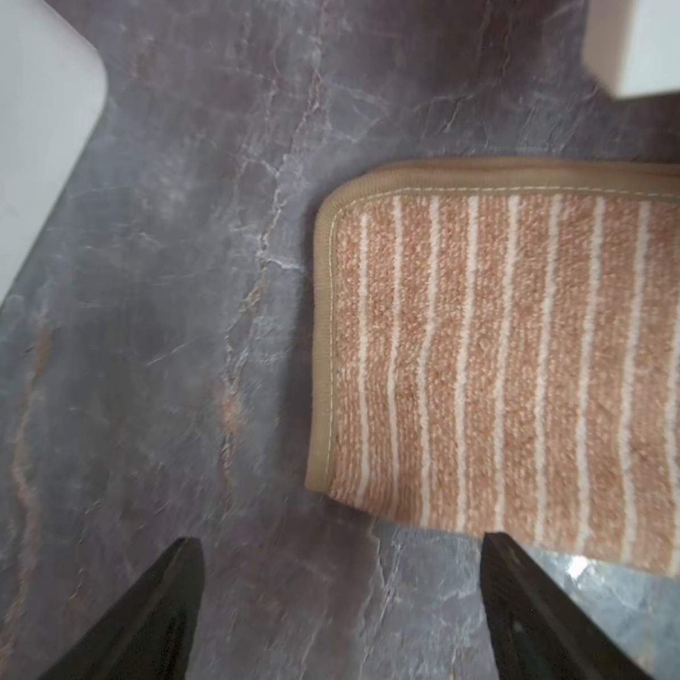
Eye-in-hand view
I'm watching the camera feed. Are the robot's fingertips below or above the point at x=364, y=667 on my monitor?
above

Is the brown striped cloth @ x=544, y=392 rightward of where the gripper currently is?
yep

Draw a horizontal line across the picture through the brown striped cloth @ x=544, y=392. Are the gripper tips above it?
nope

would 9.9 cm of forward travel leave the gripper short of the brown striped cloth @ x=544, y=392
nope

